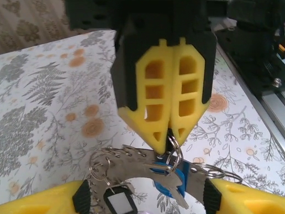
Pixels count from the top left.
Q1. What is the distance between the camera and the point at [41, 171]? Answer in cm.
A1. 31.9cm

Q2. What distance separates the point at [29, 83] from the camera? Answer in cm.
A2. 48.6cm

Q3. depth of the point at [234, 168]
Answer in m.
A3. 0.266m

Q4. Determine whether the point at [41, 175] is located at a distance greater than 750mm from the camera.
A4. No

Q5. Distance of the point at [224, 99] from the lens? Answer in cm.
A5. 34.5cm

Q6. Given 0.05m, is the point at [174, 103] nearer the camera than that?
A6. No

